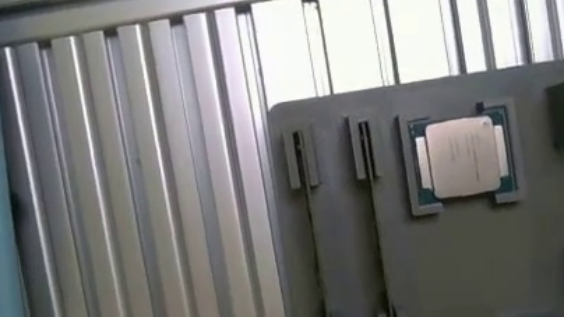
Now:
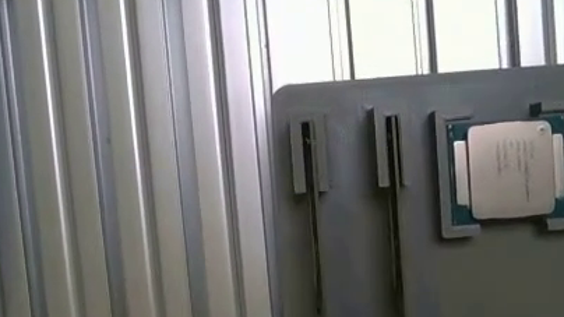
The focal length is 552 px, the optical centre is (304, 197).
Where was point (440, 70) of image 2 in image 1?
[401, 81]
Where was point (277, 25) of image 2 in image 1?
[267, 56]
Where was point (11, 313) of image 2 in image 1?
[69, 306]
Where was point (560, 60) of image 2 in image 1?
[498, 65]
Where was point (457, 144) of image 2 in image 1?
[418, 140]
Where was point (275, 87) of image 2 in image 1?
[270, 105]
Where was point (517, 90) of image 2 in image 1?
[463, 92]
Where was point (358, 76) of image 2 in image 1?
[335, 90]
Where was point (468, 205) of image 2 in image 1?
[431, 188]
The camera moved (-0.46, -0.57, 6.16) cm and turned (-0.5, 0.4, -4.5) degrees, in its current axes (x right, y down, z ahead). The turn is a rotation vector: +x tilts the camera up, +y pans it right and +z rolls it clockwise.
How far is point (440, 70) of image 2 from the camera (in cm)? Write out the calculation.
Same point in image 1: (401, 81)
Lens distortion: small
With the camera's turn undone = (401, 81) rotated by (0.5, -0.4, 4.5) degrees = (406, 84)
Shift in x = 406 - 440 = -34 px
Pixels from centre = 406 - 304 = 102 px
Depth = (focal length × move right - pixels from centre × move ahead) / shift = (552 × (-0.46) - 102 × 6.16) / (-34) = (-253.92 - 628.32) / (-34) = -882.24 / (-34) = 25.9 cm
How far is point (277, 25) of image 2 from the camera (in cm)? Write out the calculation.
Same point in image 1: (267, 56)
Lens distortion: small
With the camera's turn undone = (267, 56) rotated by (0.5, -0.4, 4.5) degrees = (274, 48)
Shift in y = 48 - 25 = 23 px
Pixels from centre = 48 - 197 = -149 px
Depth = (focal length × move down - pixels from centre × move ahead) / shift = (552 × (-0.57) - (-149) × 6.16) / 23 = (-314.64 - (-917.84)) / 23 = 603.2 / 23 = 26.2 cm
